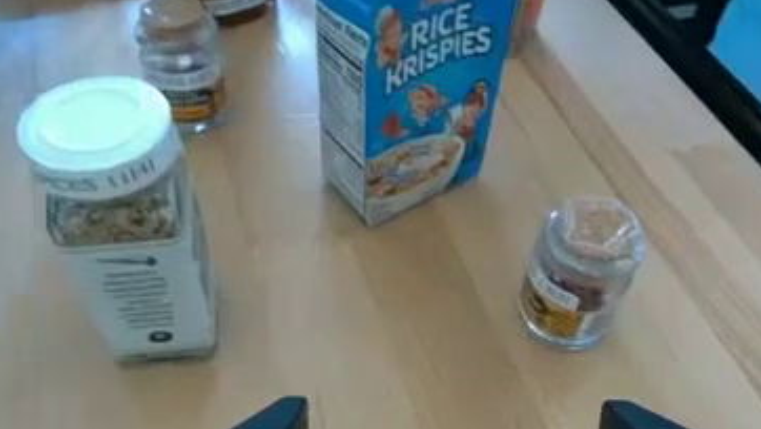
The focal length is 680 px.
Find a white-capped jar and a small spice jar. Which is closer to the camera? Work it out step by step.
White-capped jar: at (99, 141), depth ≈ 19.7 cm
Small spice jar: at (589, 242), depth ≈ 25.5 cm
Comparison: 19.7 < 25.5
Closer to the camera: white-capped jar
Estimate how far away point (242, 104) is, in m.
0.382
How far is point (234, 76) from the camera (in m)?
0.396
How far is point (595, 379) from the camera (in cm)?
28.5
